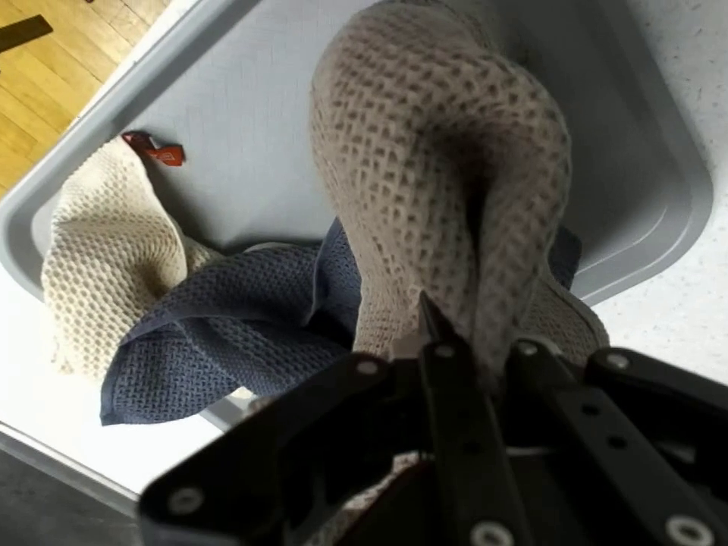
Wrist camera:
[INFO] dist point (725,290) to point (683,293) (m): 0.028
[INFO] point (725,290) camera range (m): 0.404
[INFO] point (672,199) camera distance (m): 0.353
[INFO] point (683,293) camera distance (m): 0.407
